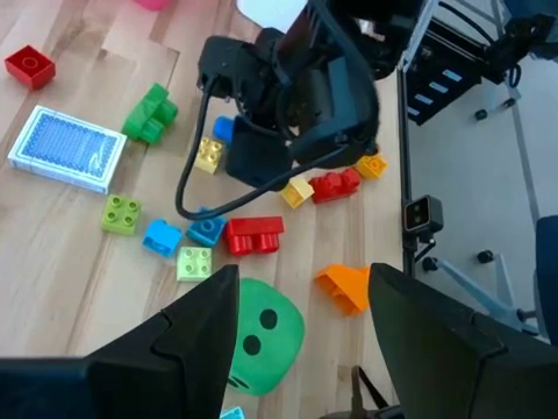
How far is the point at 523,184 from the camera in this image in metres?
2.23

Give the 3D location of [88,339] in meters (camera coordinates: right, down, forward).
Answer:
(-0.171, 0.117, 0.334)

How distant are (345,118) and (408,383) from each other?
0.21m

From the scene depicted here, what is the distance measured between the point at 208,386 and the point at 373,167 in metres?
0.50

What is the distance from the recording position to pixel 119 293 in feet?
1.18

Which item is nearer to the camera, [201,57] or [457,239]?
[201,57]

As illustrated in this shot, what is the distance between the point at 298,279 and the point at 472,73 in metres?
0.65

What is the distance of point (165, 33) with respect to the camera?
50.0 centimetres

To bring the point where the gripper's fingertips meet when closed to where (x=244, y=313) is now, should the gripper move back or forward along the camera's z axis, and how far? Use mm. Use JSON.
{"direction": "forward", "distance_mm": 213}

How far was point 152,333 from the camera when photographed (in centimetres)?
6.5

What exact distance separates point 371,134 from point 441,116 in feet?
6.89

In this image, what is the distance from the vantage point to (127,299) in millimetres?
359

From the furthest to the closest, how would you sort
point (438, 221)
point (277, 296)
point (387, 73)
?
point (438, 221) → point (277, 296) → point (387, 73)

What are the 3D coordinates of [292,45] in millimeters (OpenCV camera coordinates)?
(11, -133, 309)

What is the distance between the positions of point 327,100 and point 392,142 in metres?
0.36

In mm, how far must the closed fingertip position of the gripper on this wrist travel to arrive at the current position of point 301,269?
346

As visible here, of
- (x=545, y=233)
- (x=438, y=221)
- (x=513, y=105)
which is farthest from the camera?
(x=513, y=105)

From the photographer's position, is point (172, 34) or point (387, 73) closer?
point (387, 73)

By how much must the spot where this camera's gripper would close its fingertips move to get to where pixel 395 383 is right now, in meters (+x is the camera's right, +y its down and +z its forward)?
(0.019, 0.022, -0.020)

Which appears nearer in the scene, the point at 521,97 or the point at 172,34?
the point at 172,34

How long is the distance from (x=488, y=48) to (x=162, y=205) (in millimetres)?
778

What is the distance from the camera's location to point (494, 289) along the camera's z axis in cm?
179.0

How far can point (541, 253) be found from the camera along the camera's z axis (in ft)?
4.10

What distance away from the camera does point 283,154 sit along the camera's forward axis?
36.8 centimetres

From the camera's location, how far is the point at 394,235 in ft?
1.75

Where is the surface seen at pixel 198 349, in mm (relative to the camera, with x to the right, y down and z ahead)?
(-14, 24, 65)

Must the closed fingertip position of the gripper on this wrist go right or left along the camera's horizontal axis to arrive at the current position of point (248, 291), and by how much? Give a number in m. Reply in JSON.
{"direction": "left", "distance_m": 0.036}
